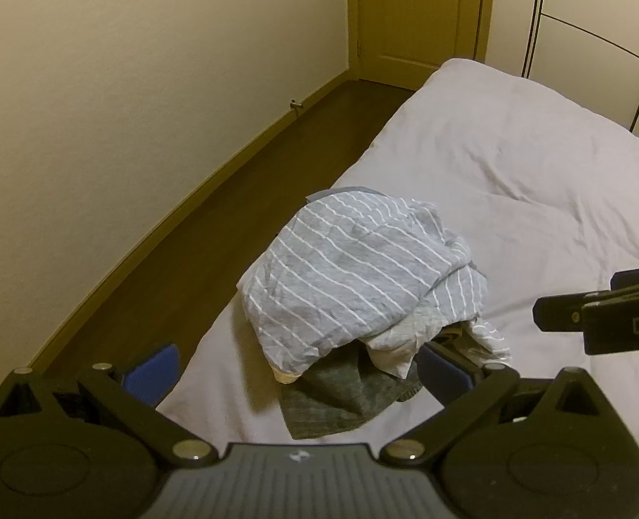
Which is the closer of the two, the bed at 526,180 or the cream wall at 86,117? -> The bed is closer.
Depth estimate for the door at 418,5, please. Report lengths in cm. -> Somewhere near 145.9 centimetres.
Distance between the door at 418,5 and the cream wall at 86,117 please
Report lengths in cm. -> Approximately 158.1 centimetres.
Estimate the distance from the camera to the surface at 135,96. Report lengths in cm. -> The depth is 88.9 centimetres.
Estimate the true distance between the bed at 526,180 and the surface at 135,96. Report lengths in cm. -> It comes to 102.8 centimetres.
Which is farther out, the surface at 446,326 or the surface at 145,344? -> The surface at 145,344 is farther.
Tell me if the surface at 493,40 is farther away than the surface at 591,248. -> yes
